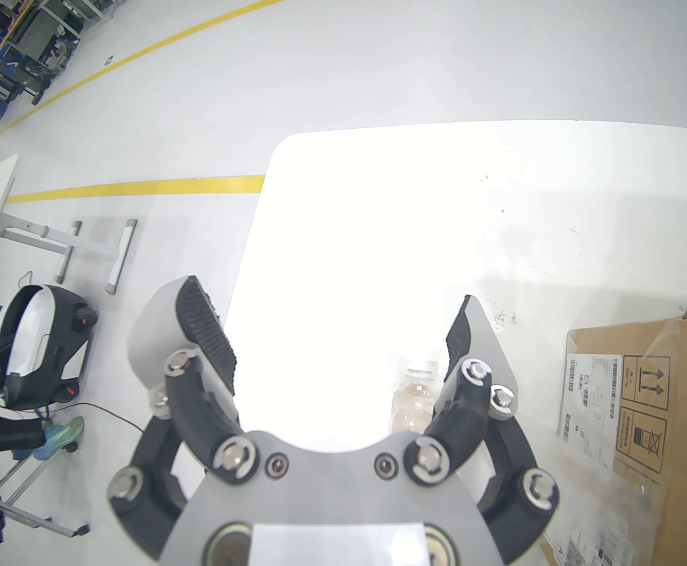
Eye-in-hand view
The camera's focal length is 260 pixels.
When the spot at <498, 45> and the spot at <548, 536> are compared by camera distance, the farther is the spot at <498, 45>.
Relative to the camera, the spot at <89, 418> sits at a depth of 1.35 m.
In the real scene, the spot at <89, 418> and the spot at <249, 102> are separated by 2.04 m, point to point.
From the look of it, the spot at <249, 102> is 1.46 m from the camera.
Looking through the camera, the spot at <279, 52> is about 1.47 m away.
